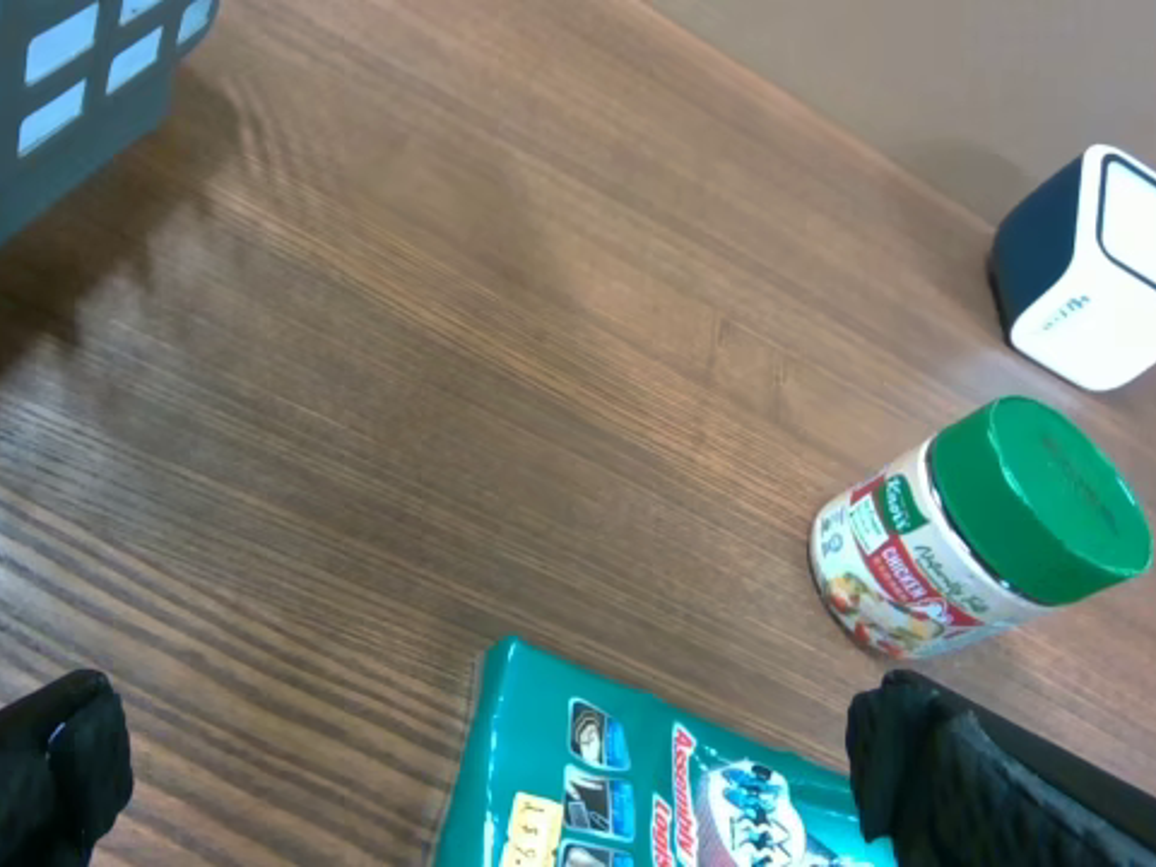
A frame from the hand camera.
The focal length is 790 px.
Operator: What's the as-the-crow-flies distance from the jar at x=993, y=528 to the green packet at x=598, y=767? [inches] Number only.
Robot: 5.5
Operator: Is the breadth of the jar smaller than 4 inches? True or false?
Robot: True
Operator: I'd like the distance from the camera to the green packet. [inches] Number only.
Robot: 7.7
